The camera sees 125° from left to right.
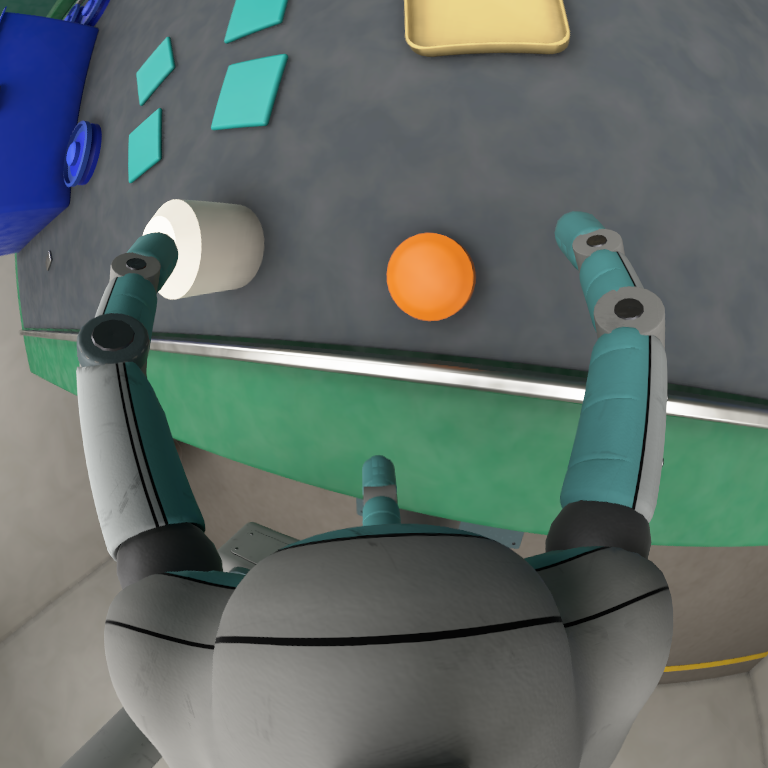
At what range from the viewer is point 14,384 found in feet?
4.766

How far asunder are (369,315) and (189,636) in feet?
0.901

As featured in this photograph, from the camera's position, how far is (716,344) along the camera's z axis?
190 mm

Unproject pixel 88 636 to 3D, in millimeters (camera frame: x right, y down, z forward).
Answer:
(-2139, 1828, 1430)

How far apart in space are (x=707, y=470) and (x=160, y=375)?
67.7 centimetres

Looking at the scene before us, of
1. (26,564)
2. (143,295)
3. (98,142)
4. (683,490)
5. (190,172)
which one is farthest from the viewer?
(26,564)

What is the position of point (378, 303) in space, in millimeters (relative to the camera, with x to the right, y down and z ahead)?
(-5, -67, 288)

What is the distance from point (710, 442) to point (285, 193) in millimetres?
450

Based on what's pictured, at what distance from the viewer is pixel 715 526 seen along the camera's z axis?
0.229 meters

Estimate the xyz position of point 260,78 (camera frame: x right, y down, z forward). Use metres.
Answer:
(-0.123, -0.305, 0.243)

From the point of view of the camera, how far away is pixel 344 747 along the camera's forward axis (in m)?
0.017

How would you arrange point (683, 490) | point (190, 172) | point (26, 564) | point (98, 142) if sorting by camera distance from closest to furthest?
1. point (683, 490)
2. point (190, 172)
3. point (98, 142)
4. point (26, 564)

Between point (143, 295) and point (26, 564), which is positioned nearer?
point (143, 295)

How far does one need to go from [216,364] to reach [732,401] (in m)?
0.529

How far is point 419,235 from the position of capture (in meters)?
0.241

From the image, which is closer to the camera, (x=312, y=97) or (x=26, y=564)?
(x=312, y=97)

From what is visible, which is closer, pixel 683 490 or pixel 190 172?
pixel 683 490

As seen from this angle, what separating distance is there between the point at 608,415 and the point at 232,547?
38.8 cm

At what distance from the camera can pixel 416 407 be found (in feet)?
1.030

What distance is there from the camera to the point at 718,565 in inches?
34.87

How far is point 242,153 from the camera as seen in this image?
0.286m

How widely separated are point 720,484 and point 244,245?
0.505 meters

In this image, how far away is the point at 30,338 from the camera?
0.759 meters
